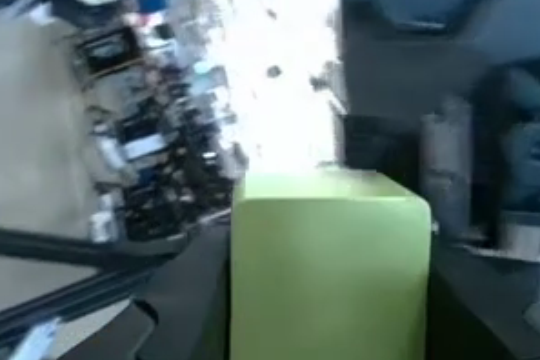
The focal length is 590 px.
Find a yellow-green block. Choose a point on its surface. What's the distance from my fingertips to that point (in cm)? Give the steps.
Where the fingertips would meet: pixel (319, 259), depth ≈ 11.0 cm
Yellow-green block: pixel (330, 224), depth ≈ 8.9 cm
Forward = object depth - fingertip depth = 8.9 - 11.0 = -2.1 cm
Right of the fingertips ≈ 0.0 cm
Down from the fingertips ≈ -0.9 cm
Distance = √(forward² + right² + down²) = √((-2.1)² + 0.0² + (-0.9)²) = 2.3 cm
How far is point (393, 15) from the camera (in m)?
0.209
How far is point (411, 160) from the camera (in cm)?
21.4
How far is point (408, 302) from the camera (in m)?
0.089
